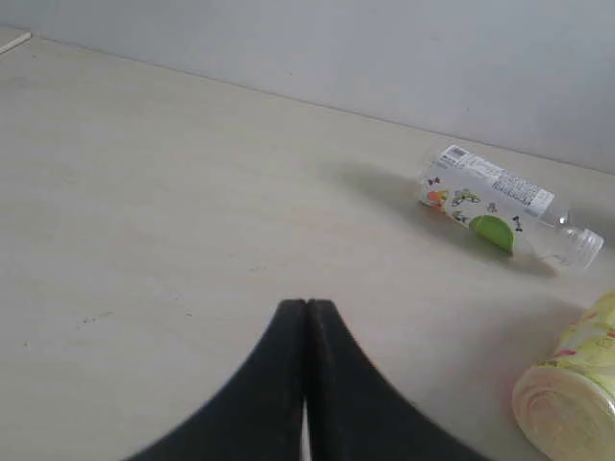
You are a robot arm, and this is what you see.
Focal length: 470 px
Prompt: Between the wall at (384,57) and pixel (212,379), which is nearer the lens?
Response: Of pixel (212,379) and the wall at (384,57), the one in front from the camera's view is pixel (212,379).

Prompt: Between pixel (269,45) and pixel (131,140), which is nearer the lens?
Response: Of pixel (131,140) and pixel (269,45), the one in front from the camera's view is pixel (131,140).

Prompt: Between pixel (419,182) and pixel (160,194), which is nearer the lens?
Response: Of pixel (160,194) and pixel (419,182), the one in front from the camera's view is pixel (160,194).

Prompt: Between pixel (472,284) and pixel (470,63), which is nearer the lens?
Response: Of pixel (470,63) and pixel (472,284), the one in front from the camera's view is pixel (472,284).

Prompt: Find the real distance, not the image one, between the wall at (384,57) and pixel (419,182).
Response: The wall at (384,57) and pixel (419,182) sit about 0.205 m from each other.

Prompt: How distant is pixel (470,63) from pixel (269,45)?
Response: The direct distance between pixel (269,45) and pixel (470,63) works out to 0.260 m.

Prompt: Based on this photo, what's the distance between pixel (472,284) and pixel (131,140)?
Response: The direct distance between pixel (472,284) and pixel (131,140) works out to 0.361 m.

